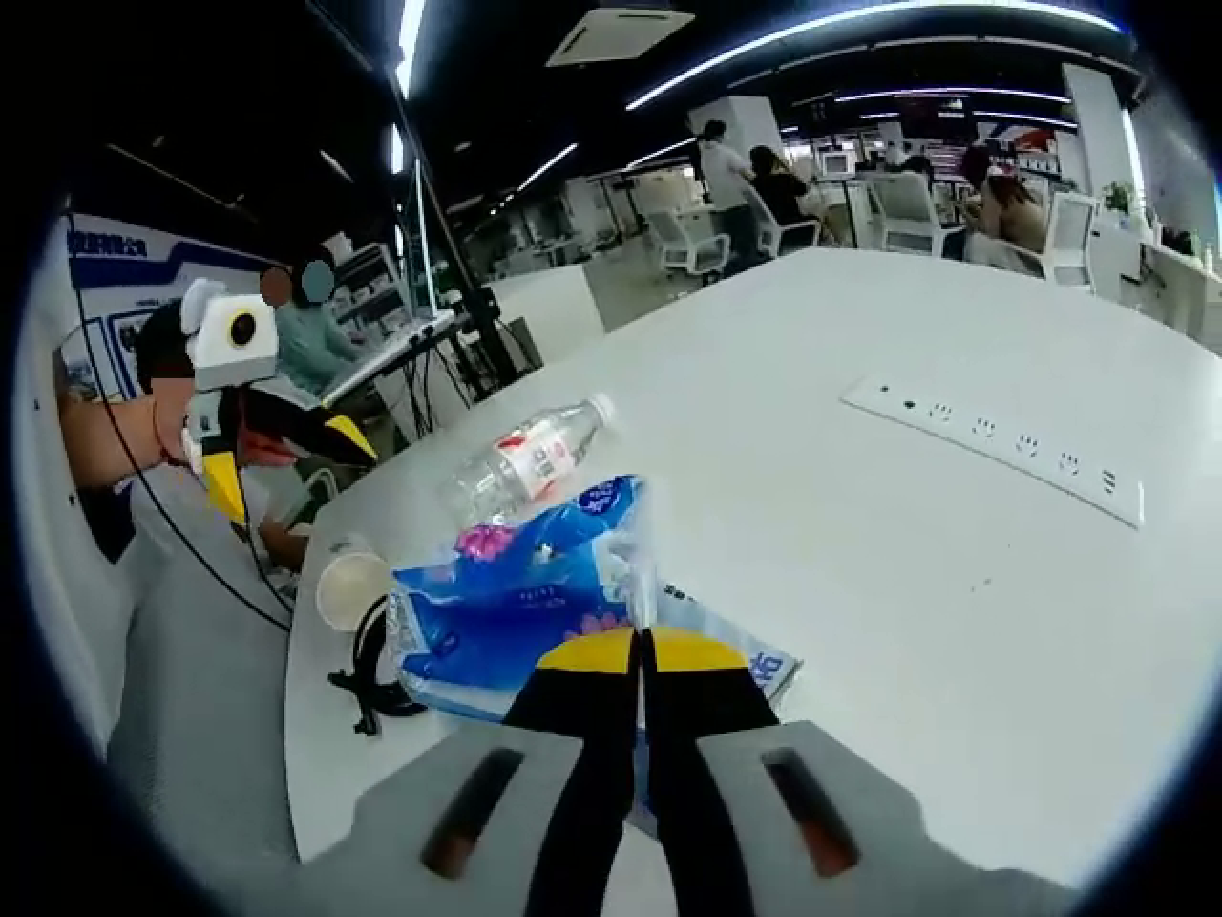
3D dist the bag at column 508, row 600 to the paper cup at column 352, row 581 = 21.1 cm
gripper opening for the bottle = 5.6 cm
which farther the bag or the bottle = the bottle
the paper cup camera distance = 24.7 cm
